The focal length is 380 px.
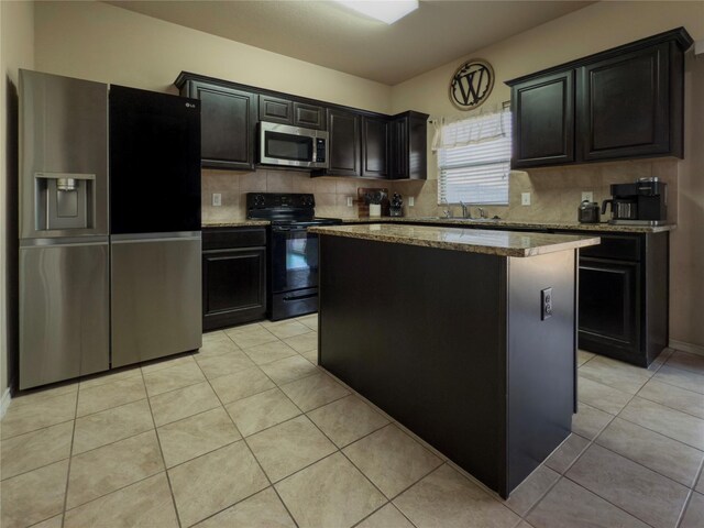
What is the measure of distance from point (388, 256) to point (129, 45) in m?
3.04

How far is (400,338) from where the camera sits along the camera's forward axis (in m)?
1.81

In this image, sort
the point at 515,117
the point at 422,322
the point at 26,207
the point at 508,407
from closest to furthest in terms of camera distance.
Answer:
1. the point at 508,407
2. the point at 422,322
3. the point at 26,207
4. the point at 515,117

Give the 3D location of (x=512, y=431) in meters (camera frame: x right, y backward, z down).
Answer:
(0.57, -1.37, 0.60)

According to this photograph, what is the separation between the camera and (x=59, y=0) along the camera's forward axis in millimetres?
2912

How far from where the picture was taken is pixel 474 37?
3660 mm

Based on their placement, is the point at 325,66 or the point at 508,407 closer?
the point at 508,407

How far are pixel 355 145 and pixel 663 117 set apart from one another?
2.76m

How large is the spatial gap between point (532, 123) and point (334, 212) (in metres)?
2.32

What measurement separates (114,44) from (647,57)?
399 cm

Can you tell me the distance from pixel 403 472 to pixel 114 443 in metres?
1.27

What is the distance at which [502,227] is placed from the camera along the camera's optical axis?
315 centimetres

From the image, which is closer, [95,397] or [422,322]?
[422,322]

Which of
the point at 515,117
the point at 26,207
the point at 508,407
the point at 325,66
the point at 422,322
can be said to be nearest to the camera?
the point at 508,407

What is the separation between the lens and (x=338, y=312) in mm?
2297

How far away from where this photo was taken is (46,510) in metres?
1.30

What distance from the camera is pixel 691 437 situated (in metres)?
1.71

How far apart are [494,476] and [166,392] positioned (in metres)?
1.77

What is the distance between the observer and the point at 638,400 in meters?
2.05

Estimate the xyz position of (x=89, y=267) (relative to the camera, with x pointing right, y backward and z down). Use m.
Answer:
(-1.59, -2.30, 0.02)

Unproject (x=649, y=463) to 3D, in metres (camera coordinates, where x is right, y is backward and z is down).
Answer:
(1.20, -1.54, 0.81)

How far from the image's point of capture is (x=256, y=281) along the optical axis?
347 cm

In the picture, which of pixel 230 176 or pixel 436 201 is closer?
pixel 230 176
